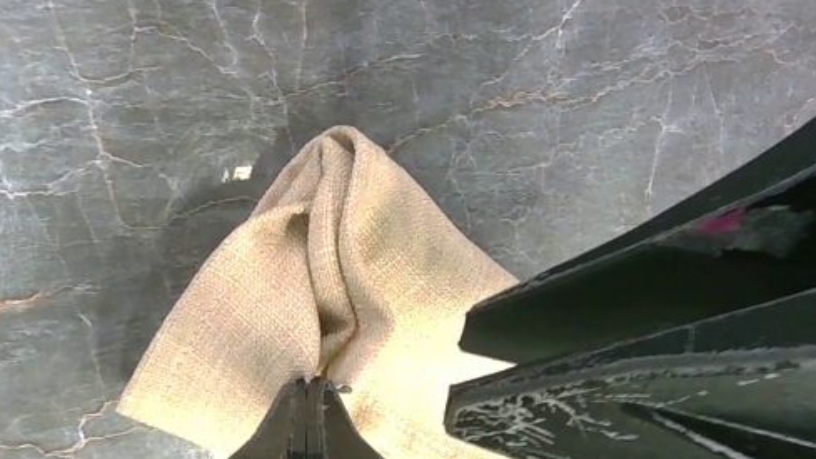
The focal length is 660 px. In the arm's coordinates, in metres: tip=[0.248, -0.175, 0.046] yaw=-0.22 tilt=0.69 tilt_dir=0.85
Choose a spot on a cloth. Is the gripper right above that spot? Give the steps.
Cloth: at (347, 281)
Spot straight below the gripper: (259, 347)
Error right in the image ≈ 0.012 m
Error up in the image ≈ 0.025 m
Image right, in the arm's axes = (cos(yaw), sin(yaw)) = (cos(-0.22), sin(-0.22)) = (0.976, -0.218)
Image up, in the arm's axes = (-sin(yaw), cos(yaw)) = (0.218, 0.976)
Move = error right × image right + error up × image up = 0.012 × (0.976, -0.218) + 0.025 × (0.218, 0.976) = (0.017, 0.022) m
New position = tip + move = (0.248, -0.175) + (0.017, 0.022) = (0.265, -0.153) m
Length of the move = √(0.017² + 0.022²) = 0.028 m
Lined up (within 0.02 m)? 0.028 ≥ 0.02, so no
